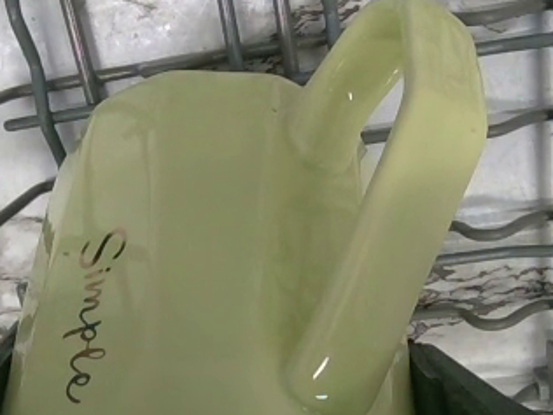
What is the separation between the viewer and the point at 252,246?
0.358ft

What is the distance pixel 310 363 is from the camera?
0.10 meters

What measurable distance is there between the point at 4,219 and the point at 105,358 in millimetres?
97

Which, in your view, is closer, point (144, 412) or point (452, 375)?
point (144, 412)

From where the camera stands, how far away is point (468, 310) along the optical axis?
215 millimetres

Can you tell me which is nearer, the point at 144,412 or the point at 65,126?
the point at 144,412

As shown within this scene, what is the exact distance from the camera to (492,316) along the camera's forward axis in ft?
0.71

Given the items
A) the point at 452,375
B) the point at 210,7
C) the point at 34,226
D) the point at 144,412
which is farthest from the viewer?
the point at 34,226

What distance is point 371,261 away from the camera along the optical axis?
9.3cm

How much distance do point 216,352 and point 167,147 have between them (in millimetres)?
41

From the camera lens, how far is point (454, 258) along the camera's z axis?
0.682 ft

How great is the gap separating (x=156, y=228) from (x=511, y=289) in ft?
0.45

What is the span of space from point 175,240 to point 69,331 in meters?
0.02

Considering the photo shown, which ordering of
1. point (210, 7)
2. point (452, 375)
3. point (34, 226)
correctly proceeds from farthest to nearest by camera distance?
point (34, 226) > point (210, 7) > point (452, 375)

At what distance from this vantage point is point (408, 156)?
9.1cm

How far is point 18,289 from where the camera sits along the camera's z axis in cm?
22.6

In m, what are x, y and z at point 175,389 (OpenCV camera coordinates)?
(-0.015, 0.026, 0.097)

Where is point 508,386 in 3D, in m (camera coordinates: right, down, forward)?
(0.076, 0.059, 0.223)

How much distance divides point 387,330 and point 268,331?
1.8cm

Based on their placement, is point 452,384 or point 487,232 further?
point 487,232

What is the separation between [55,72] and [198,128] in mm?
93

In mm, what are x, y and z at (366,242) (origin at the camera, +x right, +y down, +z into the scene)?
(12, 5, 93)

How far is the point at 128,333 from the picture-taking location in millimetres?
102
